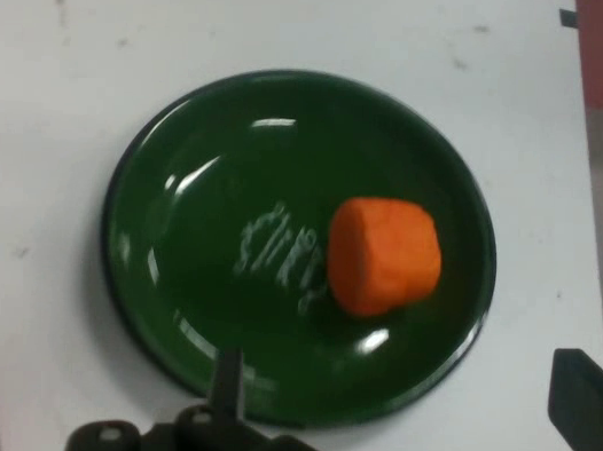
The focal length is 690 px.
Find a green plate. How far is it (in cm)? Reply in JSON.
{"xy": [200, 164], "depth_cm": 42.4}
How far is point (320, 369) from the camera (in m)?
0.38
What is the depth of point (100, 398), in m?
0.36
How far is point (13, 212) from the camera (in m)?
0.41
